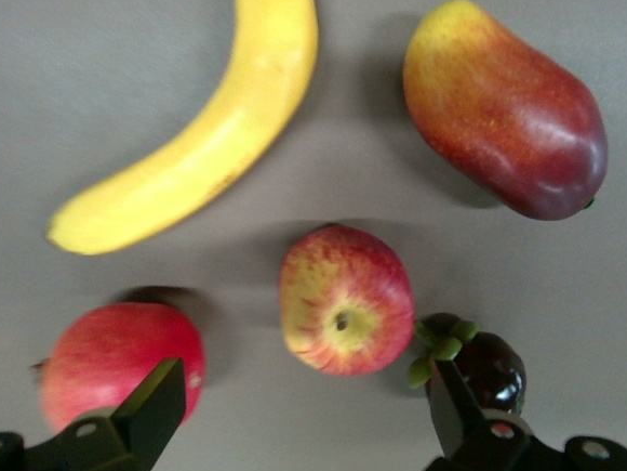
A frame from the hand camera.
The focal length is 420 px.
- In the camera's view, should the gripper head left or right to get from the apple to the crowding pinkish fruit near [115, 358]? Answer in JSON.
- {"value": "left"}
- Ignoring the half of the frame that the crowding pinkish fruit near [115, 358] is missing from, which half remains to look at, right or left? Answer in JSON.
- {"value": "left"}
